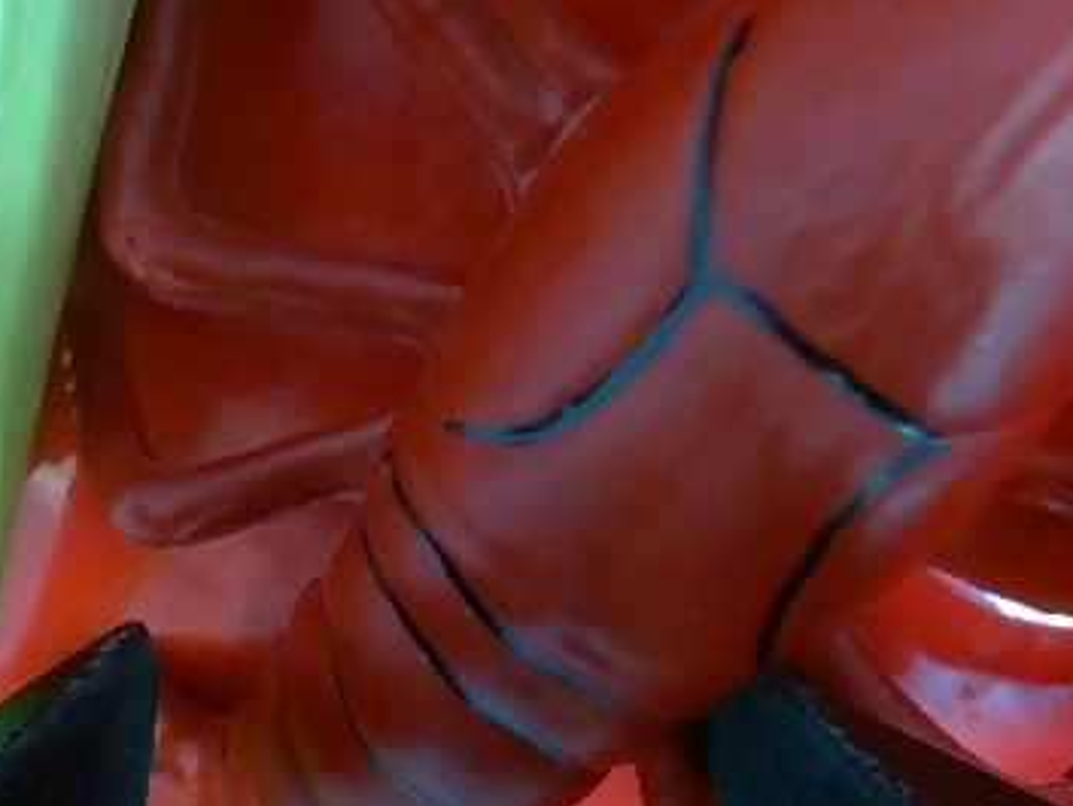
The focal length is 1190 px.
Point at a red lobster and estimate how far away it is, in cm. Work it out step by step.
Pixel: (743, 366)
Endpoints: (580, 126), (941, 549)
Span in the image = sqrt((941 - 580)^2 + (549 - 126)^2) = 556 px
Physical span ≈ 4.8 cm
Distance from the camera = focal length * physical span / span in the image = 1190 * 4.8 / 556 = 10.3 cm
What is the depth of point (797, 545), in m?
0.103
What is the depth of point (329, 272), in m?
0.136
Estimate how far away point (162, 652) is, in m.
0.182
